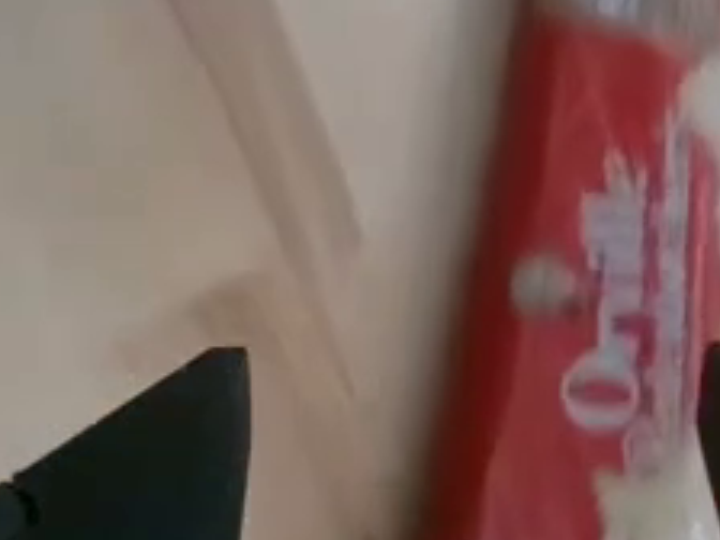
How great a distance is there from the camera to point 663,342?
222mm

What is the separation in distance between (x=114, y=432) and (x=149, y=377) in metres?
0.11

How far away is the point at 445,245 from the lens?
8.52 inches

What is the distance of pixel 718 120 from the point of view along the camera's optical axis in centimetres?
21.8

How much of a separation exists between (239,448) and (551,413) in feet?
0.40

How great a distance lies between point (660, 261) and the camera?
218mm

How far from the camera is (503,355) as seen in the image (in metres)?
0.21

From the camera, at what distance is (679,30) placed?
213mm

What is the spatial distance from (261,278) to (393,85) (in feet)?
0.15

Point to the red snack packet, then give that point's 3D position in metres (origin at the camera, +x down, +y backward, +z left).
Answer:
(679, 300), at (0.006, -0.221, -0.069)

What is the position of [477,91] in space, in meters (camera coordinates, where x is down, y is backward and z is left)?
(-0.037, -0.214, -0.024)

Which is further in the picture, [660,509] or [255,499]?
[660,509]

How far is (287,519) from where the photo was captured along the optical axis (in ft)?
0.69

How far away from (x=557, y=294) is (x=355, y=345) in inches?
1.66

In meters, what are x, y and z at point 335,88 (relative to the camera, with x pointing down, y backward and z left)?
(-0.035, -0.200, 0.004)

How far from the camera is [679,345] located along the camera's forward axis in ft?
0.73

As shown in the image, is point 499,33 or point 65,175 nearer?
point 65,175

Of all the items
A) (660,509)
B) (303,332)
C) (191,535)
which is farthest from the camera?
(660,509)
